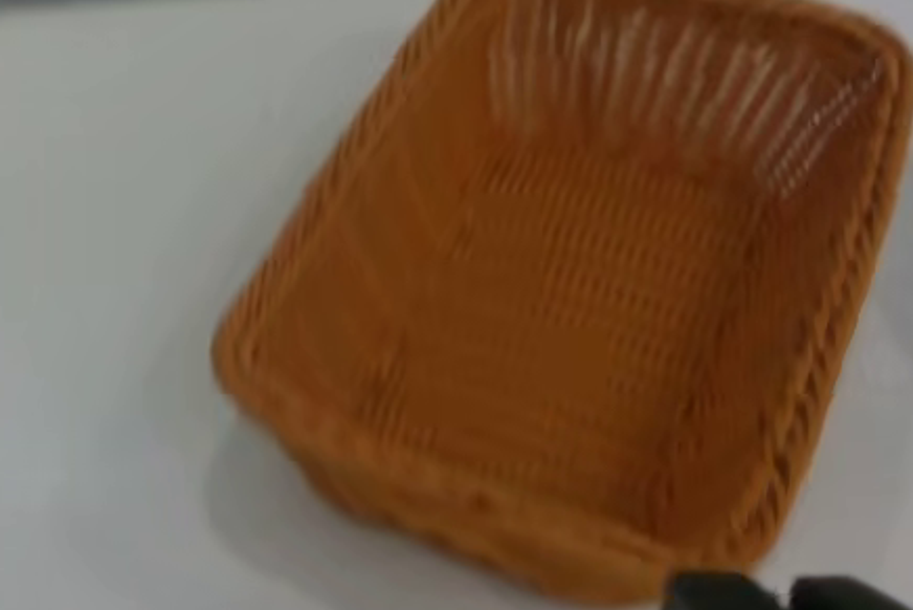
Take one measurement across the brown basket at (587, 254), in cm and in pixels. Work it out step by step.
True size ≈ 22.5 cm
Opposite edges: (335, 148), (840, 363)
Size in pixels = sqrt((840 - 335)^2 + (363 - 148)^2) = 549 px
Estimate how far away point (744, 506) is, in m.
0.45
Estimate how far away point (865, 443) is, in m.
0.56
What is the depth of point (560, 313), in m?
0.60
